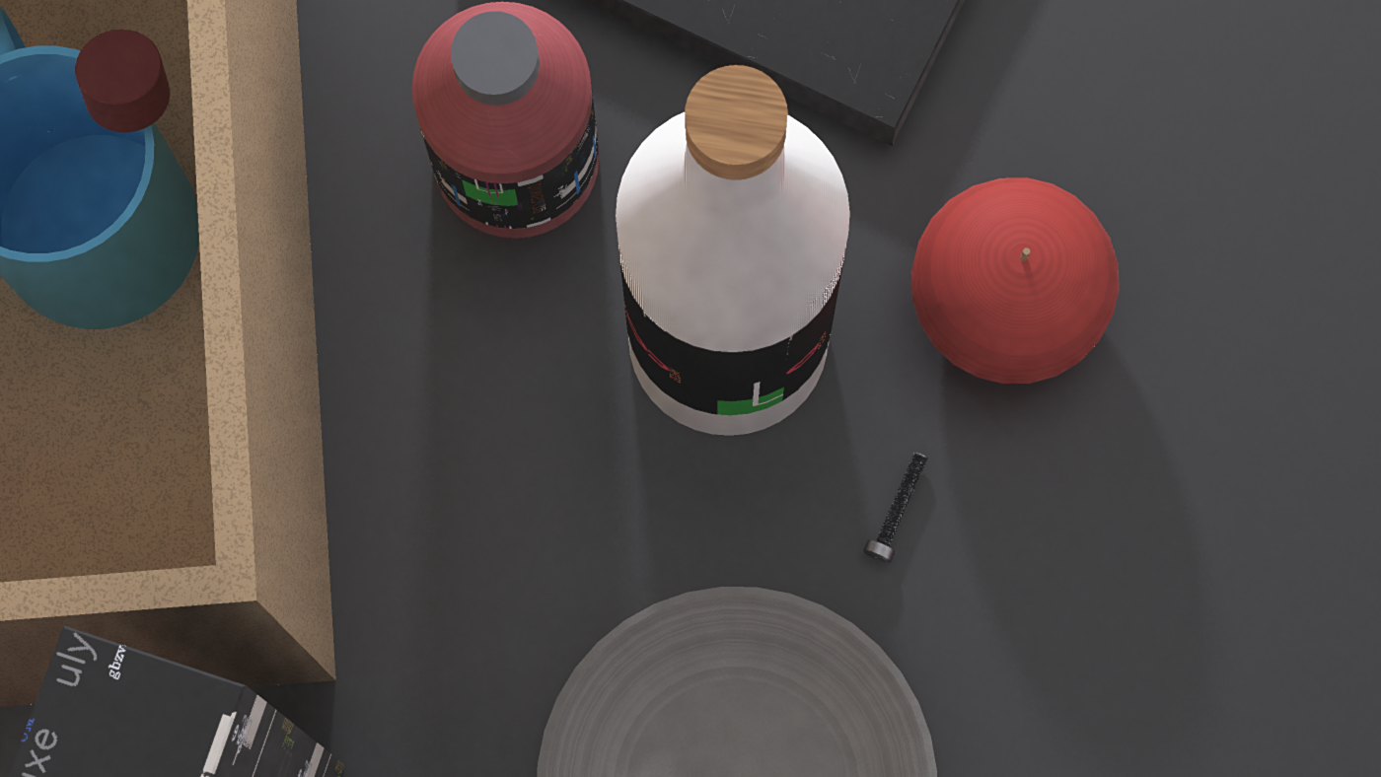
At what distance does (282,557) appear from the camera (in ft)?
3.54

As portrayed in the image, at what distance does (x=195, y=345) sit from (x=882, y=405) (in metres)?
0.26

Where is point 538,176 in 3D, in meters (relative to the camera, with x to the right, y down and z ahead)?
(-0.055, -0.076, 1.172)

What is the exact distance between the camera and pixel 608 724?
1.20 meters

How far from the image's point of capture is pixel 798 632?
1.20 meters

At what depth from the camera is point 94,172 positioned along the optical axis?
1.25 metres

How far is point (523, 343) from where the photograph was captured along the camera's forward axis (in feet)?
4.08

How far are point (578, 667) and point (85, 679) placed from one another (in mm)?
280

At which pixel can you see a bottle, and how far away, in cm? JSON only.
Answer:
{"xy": [507, 118], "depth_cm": 114.2}

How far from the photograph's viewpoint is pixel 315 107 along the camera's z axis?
126.1 centimetres

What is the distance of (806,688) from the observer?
1.21 m

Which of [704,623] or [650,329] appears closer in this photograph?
[650,329]

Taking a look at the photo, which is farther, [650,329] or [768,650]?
[768,650]

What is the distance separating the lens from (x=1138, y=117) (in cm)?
125.9

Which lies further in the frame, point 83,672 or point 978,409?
point 978,409

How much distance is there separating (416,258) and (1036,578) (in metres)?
0.27

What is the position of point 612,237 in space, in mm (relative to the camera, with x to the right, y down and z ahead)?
(-30, -58, 1250)

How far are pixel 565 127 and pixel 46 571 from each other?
0.861 feet
